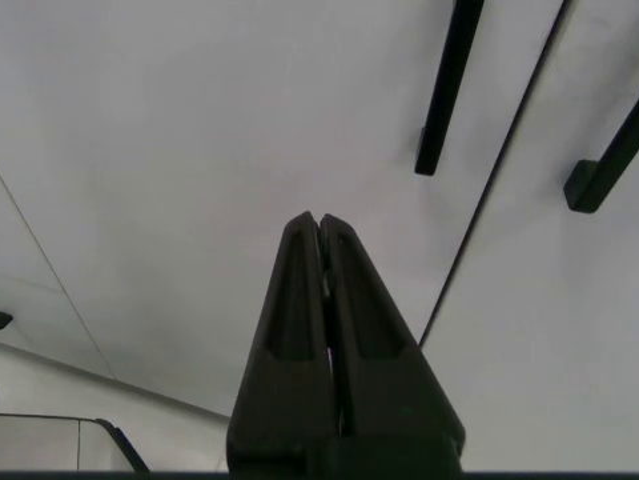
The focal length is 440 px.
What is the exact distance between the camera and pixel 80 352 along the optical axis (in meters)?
0.621

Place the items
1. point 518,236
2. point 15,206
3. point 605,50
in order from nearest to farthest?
1. point 605,50
2. point 518,236
3. point 15,206

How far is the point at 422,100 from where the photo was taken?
22.9 cm

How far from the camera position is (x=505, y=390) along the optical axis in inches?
15.38

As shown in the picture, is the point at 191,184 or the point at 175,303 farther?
the point at 175,303

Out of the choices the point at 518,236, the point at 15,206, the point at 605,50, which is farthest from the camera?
the point at 15,206

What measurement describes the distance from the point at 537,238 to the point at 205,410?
0.554m

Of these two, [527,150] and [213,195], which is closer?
[527,150]

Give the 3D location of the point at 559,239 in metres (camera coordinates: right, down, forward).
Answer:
(0.144, 0.000, 0.269)

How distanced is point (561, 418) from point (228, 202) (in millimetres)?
347

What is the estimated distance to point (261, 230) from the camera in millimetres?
329

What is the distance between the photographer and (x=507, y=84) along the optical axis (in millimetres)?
214

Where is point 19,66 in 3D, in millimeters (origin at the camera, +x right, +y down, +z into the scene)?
(-202, -117, 276)

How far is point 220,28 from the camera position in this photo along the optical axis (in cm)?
22.8

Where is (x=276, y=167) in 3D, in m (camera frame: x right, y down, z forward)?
(-0.029, -0.047, 0.284)

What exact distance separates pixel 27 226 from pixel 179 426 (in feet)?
1.258

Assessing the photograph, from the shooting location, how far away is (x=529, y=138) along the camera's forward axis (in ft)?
0.758

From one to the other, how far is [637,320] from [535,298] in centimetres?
6.4

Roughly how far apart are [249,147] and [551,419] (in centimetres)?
36.0

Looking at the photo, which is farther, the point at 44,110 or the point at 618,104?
the point at 44,110

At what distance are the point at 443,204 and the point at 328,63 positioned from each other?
0.358 feet

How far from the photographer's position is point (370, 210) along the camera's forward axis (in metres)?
0.288

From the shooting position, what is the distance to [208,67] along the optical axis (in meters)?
0.245
